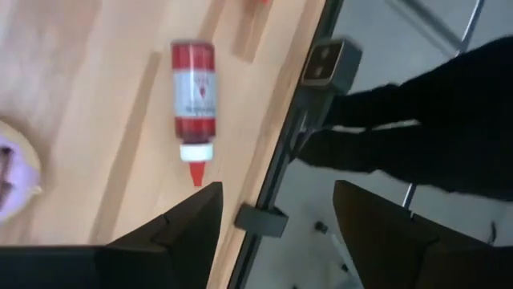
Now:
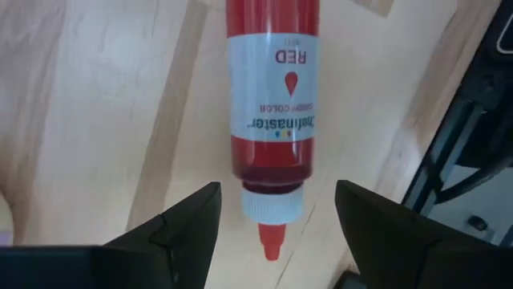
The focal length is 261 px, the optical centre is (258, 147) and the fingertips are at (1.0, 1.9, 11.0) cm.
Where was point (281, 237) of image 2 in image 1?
[202, 171]
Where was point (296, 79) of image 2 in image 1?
[204, 90]
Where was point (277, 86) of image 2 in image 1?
[196, 93]
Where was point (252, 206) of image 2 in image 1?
[186, 152]
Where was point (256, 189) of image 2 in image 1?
[188, 142]
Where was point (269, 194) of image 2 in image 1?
[194, 144]
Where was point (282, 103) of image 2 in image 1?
[199, 101]
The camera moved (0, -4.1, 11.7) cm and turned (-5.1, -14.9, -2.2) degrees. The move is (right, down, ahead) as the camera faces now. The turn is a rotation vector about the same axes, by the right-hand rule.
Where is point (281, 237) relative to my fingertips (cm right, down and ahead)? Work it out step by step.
Match in image 1: (202, 171)
Lens distortion: small
Corrected for the turn = (202, 171) rotated by (5.1, 14.9, 2.2) degrees = (270, 146)
Shift in y = 146 - 237 = -91 px
Pixels from centre = 146 - 147 = -1 px
Depth = (focal length * move down - pixels from centre * move ahead) / shift = (261 * (-4.1) - (-1) * 11.7) / (-91) = (-1070.1 - (-11.7)) / (-91) = -1058.4 / (-91) = 11.6 cm
Right of the camera = (x - centre x) * depth / focal length = (281 - 258) * 11.6 / 261 = 1.0 cm
Down from the camera = (y - centre y) * depth / focal length = (237 - 147) * 11.6 / 261 = 4.0 cm
From the fingertips = (right, down, depth) - fingertips = (1.0, 4.0, 11.6) - (1.0, 1.9, 11.0) = (0.0, 2.1, 0.6) cm
Would the fingertips close on that exact spot? no
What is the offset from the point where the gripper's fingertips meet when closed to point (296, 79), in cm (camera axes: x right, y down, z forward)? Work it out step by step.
Match in image 1: (204, 90)
Lens distortion: small
Corrected for the turn = (204, 90) rotated by (5.1, 14.9, 2.2) degrees = (275, 66)
Shift in x = 275 - 296 = -21 px
Pixels from centre = 275 - 258 = 17 px
Depth = (focal length * move right - pixels from centre * move ahead) / shift = (261 * 0 - 17 * 11.7) / (-21) = (0 - 198.9) / (-21) = -198.9 / (-21) = 9.5 cm
Right of the camera = (x - centre x) * depth / focal length = (296 - 258) * 9.5 / 261 = 1.4 cm
Down from the camera = (y - centre y) * depth / focal length = (79 - 147) * 9.5 / 261 = -2.5 cm
From the fingertips = (right, down, depth) - fingertips = (1.4, -2.5, 9.5) - (1.0, 1.9, 11.0) = (0.4, -4.4, -1.5) cm
Would the fingertips close on that exact spot? no
